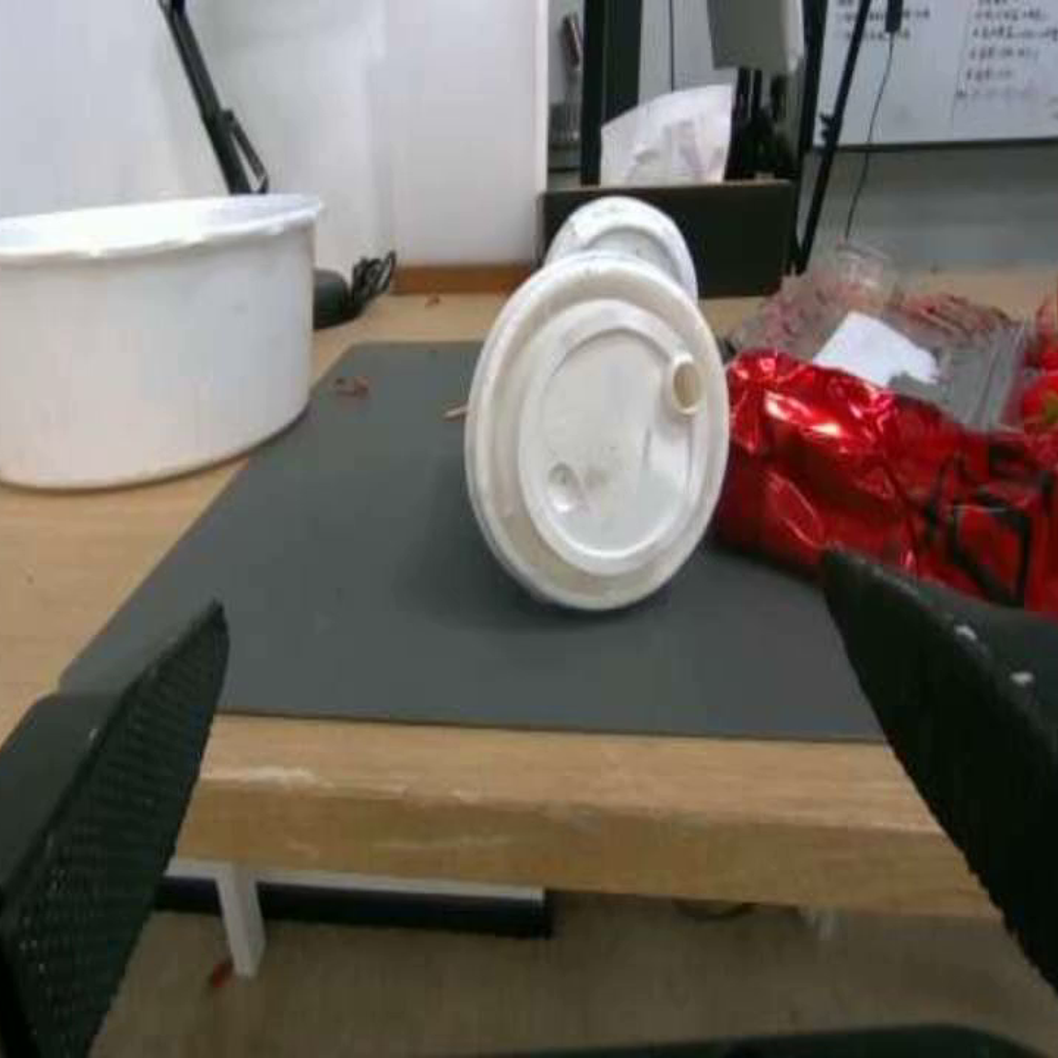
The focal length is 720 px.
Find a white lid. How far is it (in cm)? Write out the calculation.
Location: (600, 398)
Edge pixels: (466, 425), (725, 437)
Size in pixels = √((725 − 466)² + (437 − 425)²) = 259 px
Physical size ≈ 8.7 cm
Depth = focal length × physical size / size in pixels = 720 × 8.7 / 259 = 24.2 cm
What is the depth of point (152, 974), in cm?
109.8
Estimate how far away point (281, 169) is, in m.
0.787
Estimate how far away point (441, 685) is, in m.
0.222
